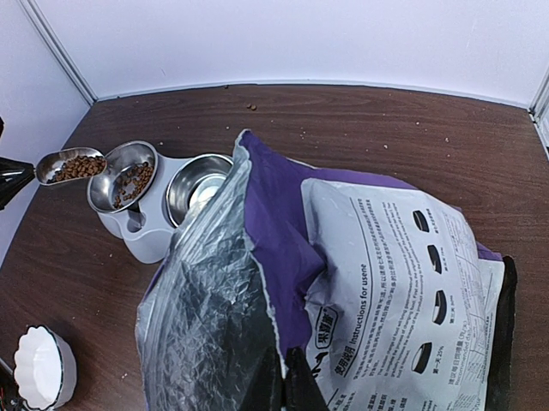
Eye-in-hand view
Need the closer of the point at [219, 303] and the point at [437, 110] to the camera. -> point at [219, 303]
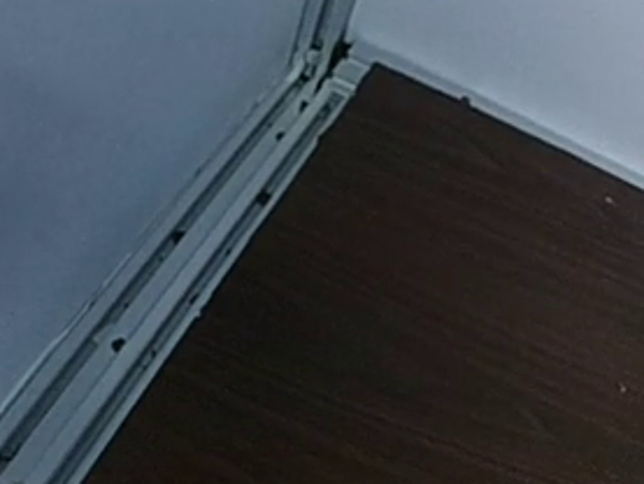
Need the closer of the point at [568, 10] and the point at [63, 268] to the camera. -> point at [63, 268]
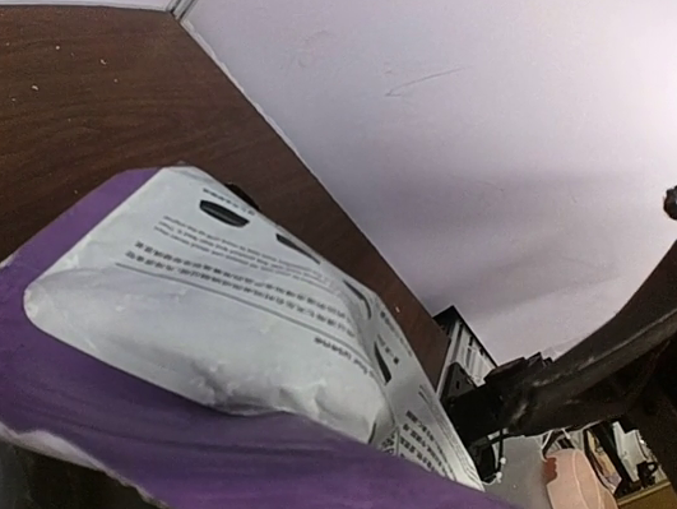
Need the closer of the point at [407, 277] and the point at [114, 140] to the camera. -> point at [114, 140]
